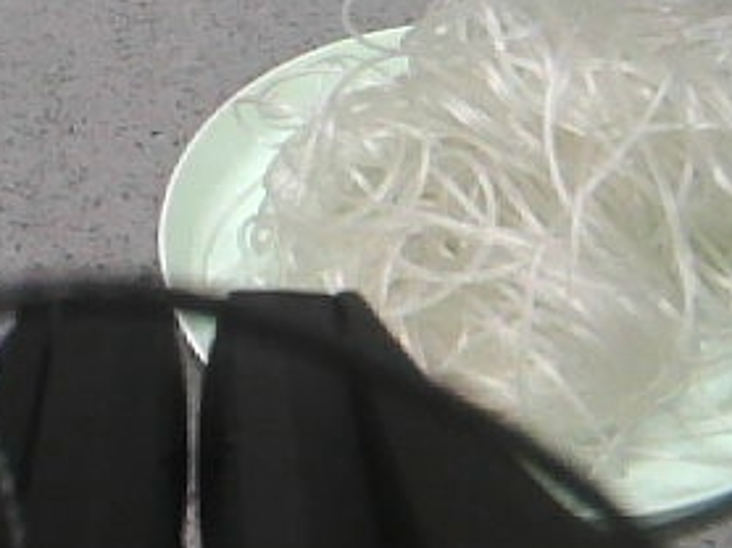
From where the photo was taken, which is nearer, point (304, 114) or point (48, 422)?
point (48, 422)

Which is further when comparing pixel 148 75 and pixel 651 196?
pixel 148 75

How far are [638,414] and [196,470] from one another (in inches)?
8.33

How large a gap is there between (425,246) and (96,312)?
0.607 feet

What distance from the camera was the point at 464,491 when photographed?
85 millimetres

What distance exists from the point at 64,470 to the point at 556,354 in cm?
20.8

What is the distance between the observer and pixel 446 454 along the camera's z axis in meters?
0.089

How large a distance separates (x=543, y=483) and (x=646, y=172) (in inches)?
8.18

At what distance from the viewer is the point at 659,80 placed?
30.9 centimetres

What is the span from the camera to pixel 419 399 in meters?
0.095

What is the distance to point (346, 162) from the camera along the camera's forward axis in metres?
0.302

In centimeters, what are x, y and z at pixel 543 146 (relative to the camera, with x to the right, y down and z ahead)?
(3.9, -2.8, 29.3)

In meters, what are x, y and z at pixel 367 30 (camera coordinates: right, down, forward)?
(0.001, -0.084, 0.448)

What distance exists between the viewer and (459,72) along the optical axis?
0.996 feet

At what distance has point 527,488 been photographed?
0.284 feet

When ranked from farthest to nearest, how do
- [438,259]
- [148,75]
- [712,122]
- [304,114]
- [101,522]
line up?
[148,75] → [304,114] → [712,122] → [438,259] → [101,522]

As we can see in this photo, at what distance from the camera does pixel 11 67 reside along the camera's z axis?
1.422 feet

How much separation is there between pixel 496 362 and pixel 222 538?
0.206 m

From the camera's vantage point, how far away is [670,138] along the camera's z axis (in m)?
0.303

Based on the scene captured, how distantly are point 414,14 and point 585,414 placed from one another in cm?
20.5

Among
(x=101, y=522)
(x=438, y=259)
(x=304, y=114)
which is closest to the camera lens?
(x=101, y=522)

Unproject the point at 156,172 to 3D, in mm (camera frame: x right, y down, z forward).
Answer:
(-64, -31, 395)

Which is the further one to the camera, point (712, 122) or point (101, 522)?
point (712, 122)
